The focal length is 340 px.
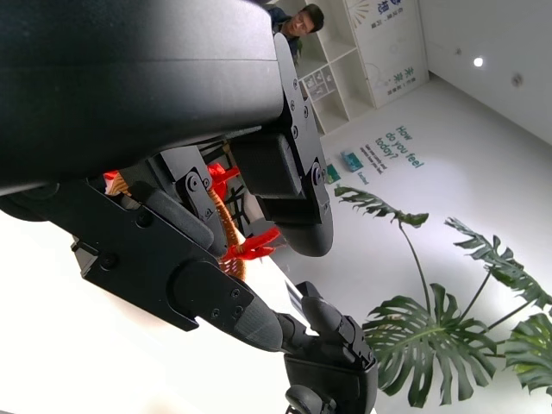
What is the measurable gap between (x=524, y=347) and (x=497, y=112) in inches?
102.49

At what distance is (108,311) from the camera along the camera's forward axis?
12.01 inches

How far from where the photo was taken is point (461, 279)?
2577 mm

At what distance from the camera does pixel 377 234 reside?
10.196ft

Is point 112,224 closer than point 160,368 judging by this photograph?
Yes

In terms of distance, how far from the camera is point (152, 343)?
33.5 centimetres

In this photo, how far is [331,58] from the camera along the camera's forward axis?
3.795m

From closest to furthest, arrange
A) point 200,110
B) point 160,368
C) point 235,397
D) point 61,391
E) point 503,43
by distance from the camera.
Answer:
point 200,110 → point 61,391 → point 160,368 → point 235,397 → point 503,43

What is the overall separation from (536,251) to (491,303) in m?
0.525

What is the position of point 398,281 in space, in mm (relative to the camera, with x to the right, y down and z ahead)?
(955, 607, 2774)

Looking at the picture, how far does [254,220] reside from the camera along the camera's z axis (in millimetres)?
3073

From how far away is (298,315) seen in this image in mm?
916

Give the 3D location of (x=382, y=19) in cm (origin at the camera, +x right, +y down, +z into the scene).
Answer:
(105.5, -194.6, 351.3)

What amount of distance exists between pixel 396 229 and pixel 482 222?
67.9cm

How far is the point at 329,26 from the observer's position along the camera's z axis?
374.0cm

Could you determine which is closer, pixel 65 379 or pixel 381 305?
pixel 65 379

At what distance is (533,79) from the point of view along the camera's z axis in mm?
2697

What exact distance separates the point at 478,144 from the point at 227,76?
368.4 cm

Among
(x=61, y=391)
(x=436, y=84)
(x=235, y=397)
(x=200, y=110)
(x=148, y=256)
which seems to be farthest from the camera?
(x=436, y=84)

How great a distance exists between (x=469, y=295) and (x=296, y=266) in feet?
4.822

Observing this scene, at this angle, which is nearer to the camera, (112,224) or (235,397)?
(112,224)

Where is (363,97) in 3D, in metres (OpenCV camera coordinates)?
(1.020, -1.355, 4.195)

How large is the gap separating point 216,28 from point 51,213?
0.055 meters
